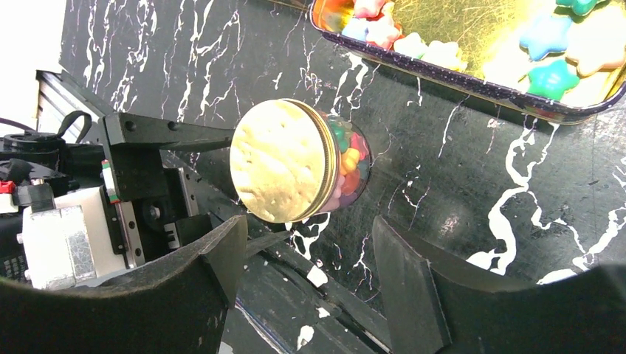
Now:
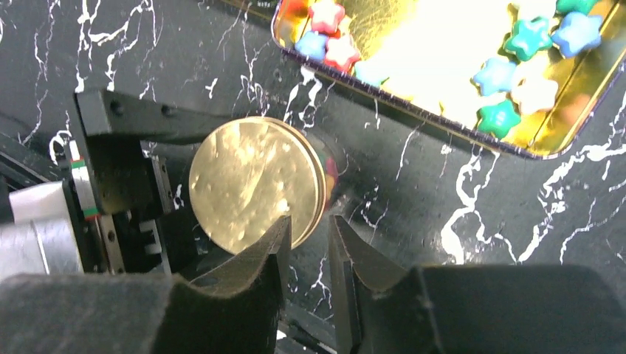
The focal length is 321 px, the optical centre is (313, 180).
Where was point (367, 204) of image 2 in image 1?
[409, 183]
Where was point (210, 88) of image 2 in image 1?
[276, 80]
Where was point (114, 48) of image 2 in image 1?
[211, 56]
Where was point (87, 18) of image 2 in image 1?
[196, 36]
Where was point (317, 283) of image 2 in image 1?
[358, 263]
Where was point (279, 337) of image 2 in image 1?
[322, 316]
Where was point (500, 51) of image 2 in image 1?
[556, 10]
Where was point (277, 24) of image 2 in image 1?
[318, 11]
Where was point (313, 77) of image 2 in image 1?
[360, 62]
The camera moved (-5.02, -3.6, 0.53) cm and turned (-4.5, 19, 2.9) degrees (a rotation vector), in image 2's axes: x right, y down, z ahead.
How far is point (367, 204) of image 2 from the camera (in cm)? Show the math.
Same point in image 1: (409, 183)
Lens distortion: small
With the camera's turn undone = (409, 183) rotated by (4.5, -19, -2.9) degrees = (299, 156)
Disparity in x = 299 - 367 = -68 px
Pixels from centre = 299 - 313 = -14 px
Depth = (focal length · move right - pixels from centre · move ahead) / disparity = (321 · (-5.02) - (-14) · 0.53) / (-68) = (-1611.42 - (-7.42)) / (-68) = -1604 / (-68) = 23.6 cm
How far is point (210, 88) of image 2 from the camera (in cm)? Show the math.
Same point in image 1: (276, 80)
Lens distortion: small
With the camera's turn undone = (276, 80) rotated by (4.5, -19, -2.9) degrees = (150, 44)
Disparity in x = 150 - 210 = -60 px
Pixels from centre = 150 - 313 = -163 px
Depth = (focal length · move right - pixels from centre · move ahead) / disparity = (321 · (-5.02) - (-163) · 0.53) / (-60) = (-1611.42 - (-86.39)) / (-60) = -1525.03 / (-60) = 25.4 cm
